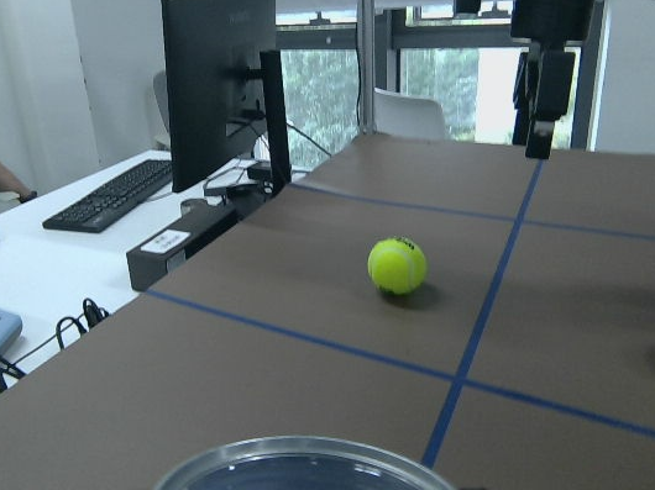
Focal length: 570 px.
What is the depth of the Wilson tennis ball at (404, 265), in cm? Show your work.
Real size ≈ 7.2 cm
Endpoints: (367, 265), (425, 265)
Size in the image = 425 − 367 = 58 px
Depth = focal length × real size / size in the image = 570 × 7.2 / 58 = 70.8 cm
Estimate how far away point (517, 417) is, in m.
0.52
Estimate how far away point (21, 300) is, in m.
1.00
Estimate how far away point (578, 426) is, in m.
0.51
